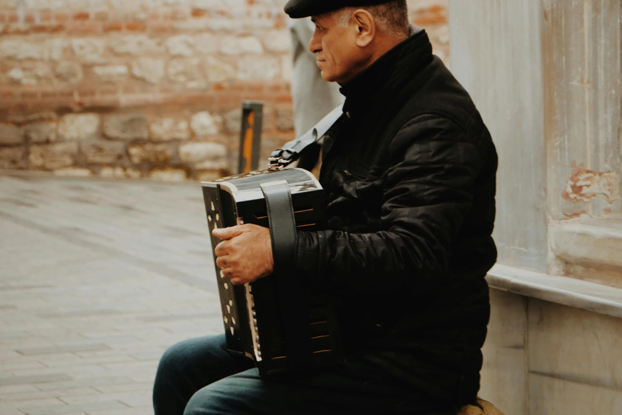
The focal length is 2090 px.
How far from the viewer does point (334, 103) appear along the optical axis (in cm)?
1175

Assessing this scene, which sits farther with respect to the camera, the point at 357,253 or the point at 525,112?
the point at 525,112

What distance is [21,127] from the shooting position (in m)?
21.3

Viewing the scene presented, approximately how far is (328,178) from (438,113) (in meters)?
0.53

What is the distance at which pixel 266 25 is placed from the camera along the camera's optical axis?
71.2ft

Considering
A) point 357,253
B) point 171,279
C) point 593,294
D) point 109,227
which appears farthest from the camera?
point 109,227

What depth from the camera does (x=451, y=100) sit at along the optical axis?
5112mm

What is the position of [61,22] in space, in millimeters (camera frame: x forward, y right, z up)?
(21279, -2538, 1881)

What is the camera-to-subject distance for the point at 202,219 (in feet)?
57.6

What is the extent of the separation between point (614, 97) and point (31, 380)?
3.87 metres

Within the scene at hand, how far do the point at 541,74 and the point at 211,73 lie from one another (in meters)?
15.8

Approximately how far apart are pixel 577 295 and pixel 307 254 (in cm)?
117

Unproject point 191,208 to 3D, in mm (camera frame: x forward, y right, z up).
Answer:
(18559, -1064, -10)

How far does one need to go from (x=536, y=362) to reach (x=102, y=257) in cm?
844

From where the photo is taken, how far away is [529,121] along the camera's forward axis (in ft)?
20.2

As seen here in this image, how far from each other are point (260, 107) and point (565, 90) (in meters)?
6.48

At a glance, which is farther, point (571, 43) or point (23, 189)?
point (23, 189)

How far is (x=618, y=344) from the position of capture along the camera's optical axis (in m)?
5.62

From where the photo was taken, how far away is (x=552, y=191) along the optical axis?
6141 mm

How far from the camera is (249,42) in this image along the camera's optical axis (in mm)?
21668

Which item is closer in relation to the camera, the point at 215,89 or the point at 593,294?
the point at 593,294

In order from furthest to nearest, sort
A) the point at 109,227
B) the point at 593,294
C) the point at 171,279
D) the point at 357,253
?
the point at 109,227, the point at 171,279, the point at 593,294, the point at 357,253

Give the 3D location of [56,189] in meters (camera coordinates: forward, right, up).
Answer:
(20.01, -2.44, 0.17)
